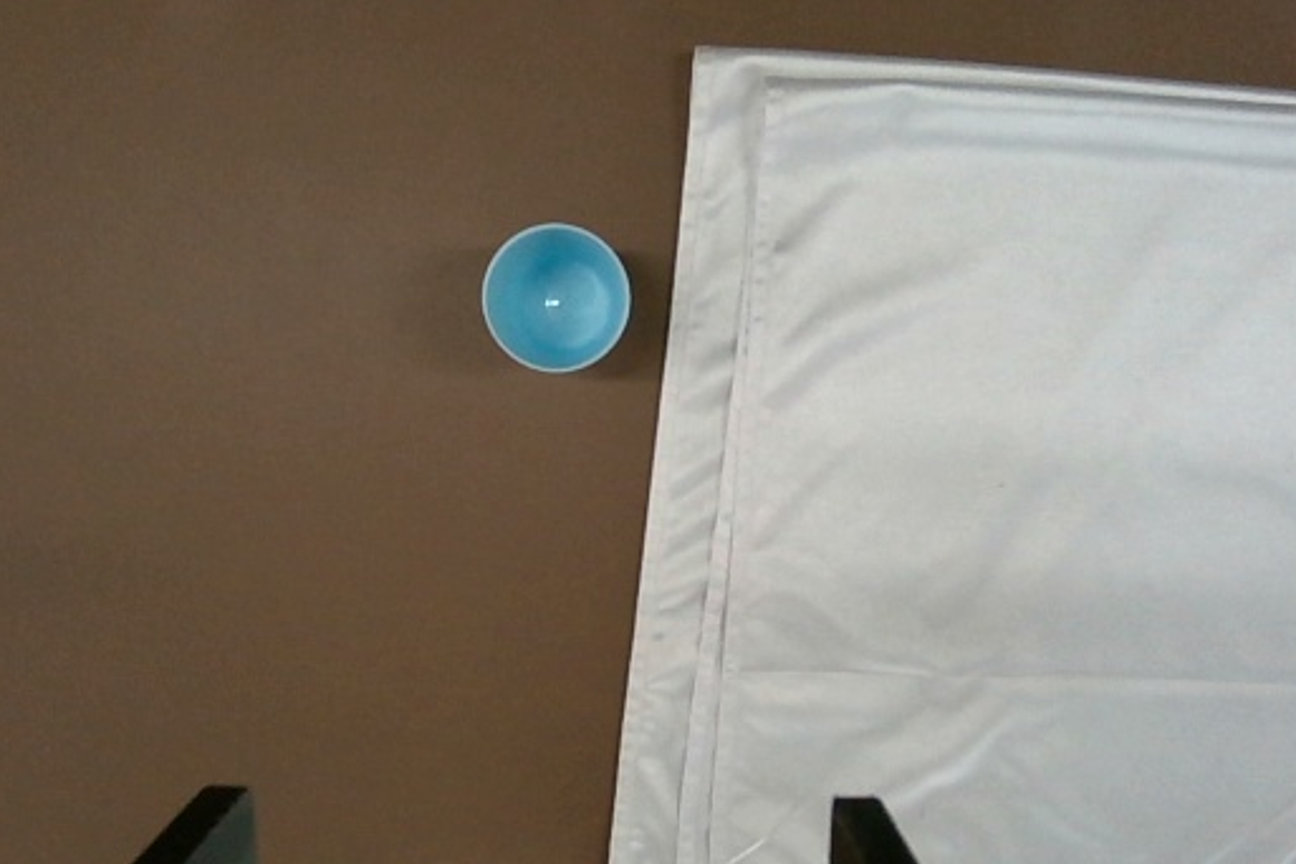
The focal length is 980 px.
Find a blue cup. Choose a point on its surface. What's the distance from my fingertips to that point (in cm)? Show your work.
Where the fingertips would meet: at (545, 841), depth ≈ 16.4 cm
Blue cup: at (557, 296), depth ≈ 58.6 cm
Ahead = object depth − fingertip depth = 58.6 − 16.4 = 42.2 cm
Right of the fingertips ≈ -1.9 cm
Down from the fingertips ≈ -16.6 cm
Total distance = √(ahead² + right² + down²) = √(42.2² + (-1.9)² + (-16.6)²) = 45.4 cm
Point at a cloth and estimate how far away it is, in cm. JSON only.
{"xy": [1029, 536], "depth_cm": 59.7}
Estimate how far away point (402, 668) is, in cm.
61.8
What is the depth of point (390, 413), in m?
0.601
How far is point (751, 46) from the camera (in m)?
0.571
